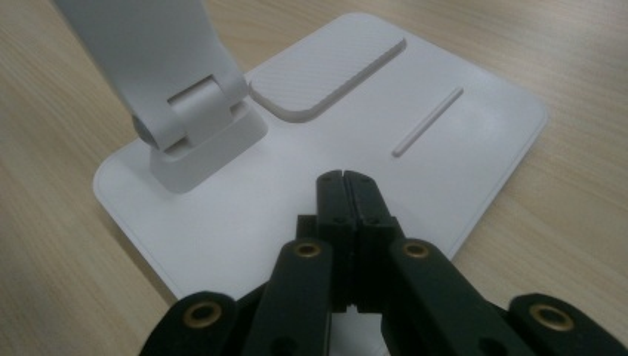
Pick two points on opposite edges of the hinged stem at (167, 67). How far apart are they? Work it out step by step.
Physical size: about 3.6 cm
Edge pixels: (119, 96), (216, 39)
Size in the image = sqrt((216 - 119)^2 + (96 - 39)^2) = 113 px
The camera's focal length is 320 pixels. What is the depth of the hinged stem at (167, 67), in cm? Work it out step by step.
Depth = focal length * physical size / size in the image = 320 * 3.6 / 113 = 10.2 cm
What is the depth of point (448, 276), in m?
0.061
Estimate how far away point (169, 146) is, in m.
0.109
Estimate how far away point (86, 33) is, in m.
0.086
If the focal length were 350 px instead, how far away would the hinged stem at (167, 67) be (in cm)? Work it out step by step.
Depth = focal length * physical size / size in the image = 350 * 3.6 / 113 = 11.2 cm
